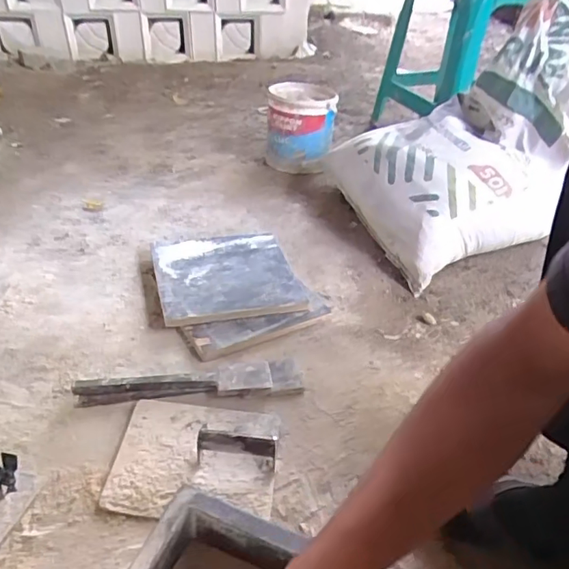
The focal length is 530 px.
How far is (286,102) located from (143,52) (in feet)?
3.529

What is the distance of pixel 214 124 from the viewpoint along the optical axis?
64.71 inches

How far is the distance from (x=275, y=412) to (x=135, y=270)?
0.423 metres

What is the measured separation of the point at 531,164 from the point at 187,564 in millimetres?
961

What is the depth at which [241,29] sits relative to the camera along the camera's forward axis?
2298 mm

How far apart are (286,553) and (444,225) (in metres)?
0.691

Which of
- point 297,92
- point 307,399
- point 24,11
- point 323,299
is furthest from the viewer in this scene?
point 24,11

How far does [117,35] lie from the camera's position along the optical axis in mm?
2047

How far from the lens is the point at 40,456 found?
0.693 metres

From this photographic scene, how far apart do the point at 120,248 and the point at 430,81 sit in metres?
1.326

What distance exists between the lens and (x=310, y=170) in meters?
1.381

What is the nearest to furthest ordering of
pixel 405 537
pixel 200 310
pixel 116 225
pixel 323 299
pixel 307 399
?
pixel 405 537 < pixel 307 399 < pixel 200 310 < pixel 323 299 < pixel 116 225

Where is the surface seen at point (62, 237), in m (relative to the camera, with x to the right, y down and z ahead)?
(-0.436, -0.092, 1.063)

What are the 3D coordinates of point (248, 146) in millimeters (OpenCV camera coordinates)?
(-103, -398, 1544)

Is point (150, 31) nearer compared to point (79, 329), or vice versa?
point (79, 329)

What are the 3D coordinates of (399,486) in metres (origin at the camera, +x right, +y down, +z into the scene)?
(0.077, 0.136, 0.353)

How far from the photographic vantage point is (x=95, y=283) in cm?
96.3

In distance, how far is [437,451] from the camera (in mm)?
368

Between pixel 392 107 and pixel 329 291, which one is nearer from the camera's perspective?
pixel 329 291

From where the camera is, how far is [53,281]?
946 millimetres

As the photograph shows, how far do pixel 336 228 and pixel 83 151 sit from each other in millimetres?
704

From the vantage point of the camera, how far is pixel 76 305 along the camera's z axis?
89.6 centimetres

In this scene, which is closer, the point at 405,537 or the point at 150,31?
the point at 405,537
